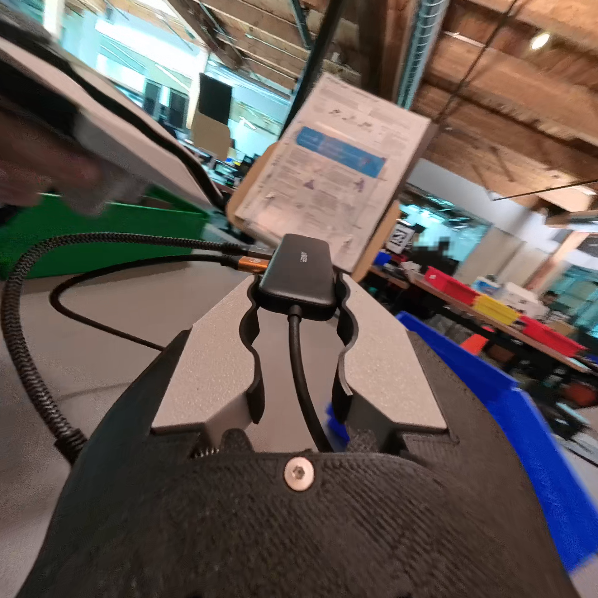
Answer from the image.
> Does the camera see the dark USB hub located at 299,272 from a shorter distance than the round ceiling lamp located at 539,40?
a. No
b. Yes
b
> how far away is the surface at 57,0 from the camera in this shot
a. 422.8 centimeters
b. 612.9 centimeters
a
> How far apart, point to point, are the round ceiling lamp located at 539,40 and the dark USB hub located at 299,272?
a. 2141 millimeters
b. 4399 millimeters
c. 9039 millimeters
b
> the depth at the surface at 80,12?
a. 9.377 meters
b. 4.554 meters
b
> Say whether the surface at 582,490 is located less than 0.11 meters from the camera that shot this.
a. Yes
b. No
b
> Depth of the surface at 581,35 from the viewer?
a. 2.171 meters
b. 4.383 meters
a
